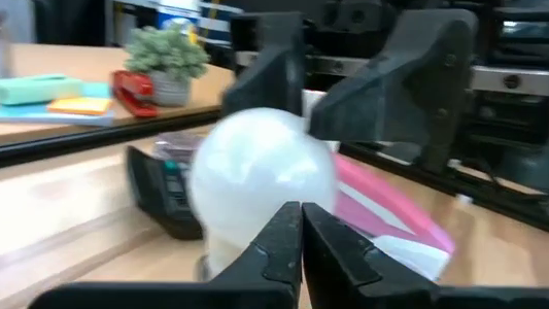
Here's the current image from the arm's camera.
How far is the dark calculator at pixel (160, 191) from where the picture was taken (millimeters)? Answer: Around 292 mm.
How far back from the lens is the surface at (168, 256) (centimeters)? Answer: Around 26 cm.
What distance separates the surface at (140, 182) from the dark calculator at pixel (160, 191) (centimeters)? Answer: Around 2 cm.
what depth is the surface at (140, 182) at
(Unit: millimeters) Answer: Around 278 mm.
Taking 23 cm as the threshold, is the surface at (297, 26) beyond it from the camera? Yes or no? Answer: No.
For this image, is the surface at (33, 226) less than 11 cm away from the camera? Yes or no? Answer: No.
